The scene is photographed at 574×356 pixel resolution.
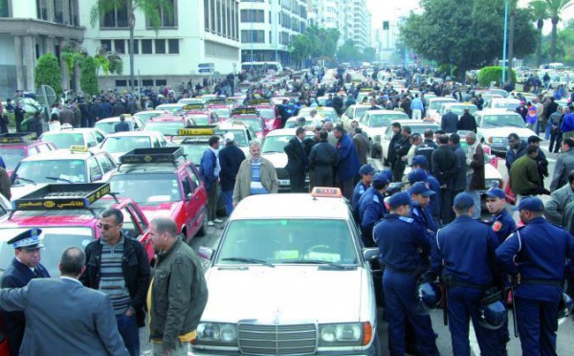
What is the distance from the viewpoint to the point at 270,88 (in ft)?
181

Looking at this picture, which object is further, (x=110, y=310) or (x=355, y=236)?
(x=355, y=236)

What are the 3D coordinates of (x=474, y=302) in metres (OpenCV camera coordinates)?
(1.70, 1.14, 6.68)

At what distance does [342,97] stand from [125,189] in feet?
88.2

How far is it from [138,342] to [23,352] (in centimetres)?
155

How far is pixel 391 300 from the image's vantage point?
723 cm

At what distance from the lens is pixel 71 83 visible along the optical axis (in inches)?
2318

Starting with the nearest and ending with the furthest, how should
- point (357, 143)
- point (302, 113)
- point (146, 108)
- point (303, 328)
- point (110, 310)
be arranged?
point (110, 310) → point (303, 328) → point (357, 143) → point (302, 113) → point (146, 108)

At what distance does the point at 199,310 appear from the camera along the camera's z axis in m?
5.77

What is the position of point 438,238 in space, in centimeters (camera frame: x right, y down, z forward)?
(140, 56, 679)

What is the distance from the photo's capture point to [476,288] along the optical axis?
6.62m

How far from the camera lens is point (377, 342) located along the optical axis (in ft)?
21.1

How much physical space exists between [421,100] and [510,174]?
19.9m

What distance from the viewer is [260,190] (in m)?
12.8

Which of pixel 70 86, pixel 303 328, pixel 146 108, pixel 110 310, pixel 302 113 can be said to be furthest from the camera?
pixel 70 86

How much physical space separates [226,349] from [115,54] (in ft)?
175

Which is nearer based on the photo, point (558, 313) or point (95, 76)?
point (558, 313)

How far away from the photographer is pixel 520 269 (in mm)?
6711

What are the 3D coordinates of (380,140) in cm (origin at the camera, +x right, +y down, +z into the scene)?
(292, -118, 2298)

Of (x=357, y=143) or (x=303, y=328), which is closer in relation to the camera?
(x=303, y=328)

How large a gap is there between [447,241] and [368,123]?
58.7 ft

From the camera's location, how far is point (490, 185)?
14.9 metres

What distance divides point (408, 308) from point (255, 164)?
6.01 metres
